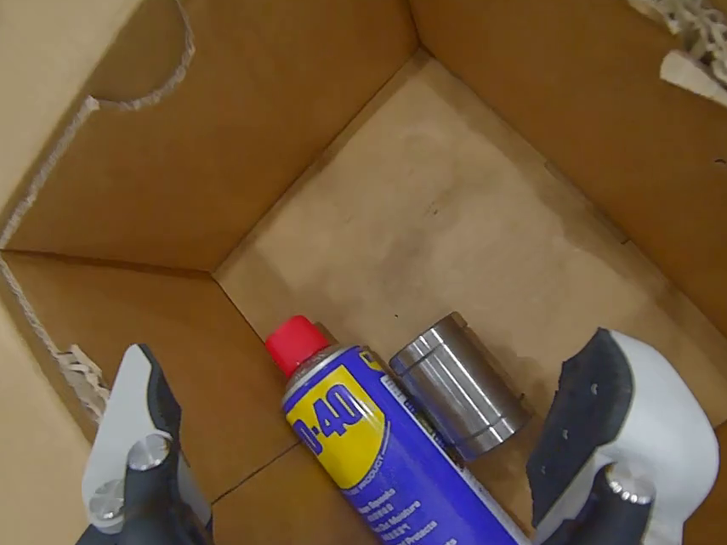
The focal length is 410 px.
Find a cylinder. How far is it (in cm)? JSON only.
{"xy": [446, 371], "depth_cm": 21.4}
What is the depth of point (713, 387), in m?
0.215
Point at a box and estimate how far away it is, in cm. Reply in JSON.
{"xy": [201, 119], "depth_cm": 18.5}
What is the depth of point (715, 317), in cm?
20.3
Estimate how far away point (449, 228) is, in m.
0.256
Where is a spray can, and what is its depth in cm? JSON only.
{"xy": [420, 502], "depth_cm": 20.8}
